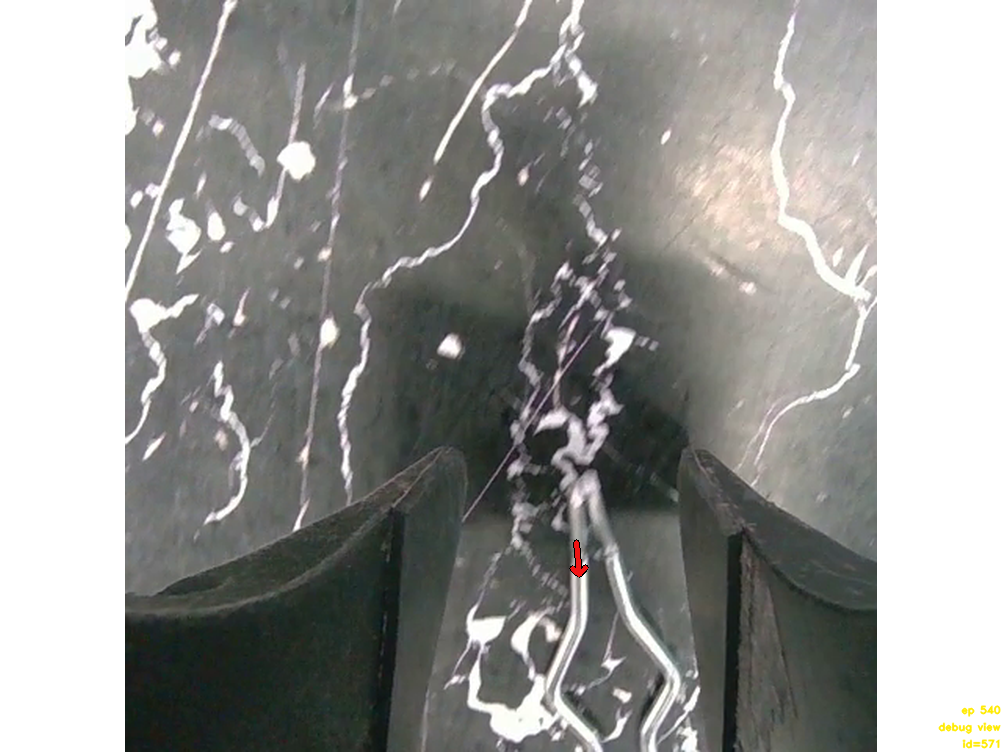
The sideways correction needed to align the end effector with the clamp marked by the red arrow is 0.2 cm right.
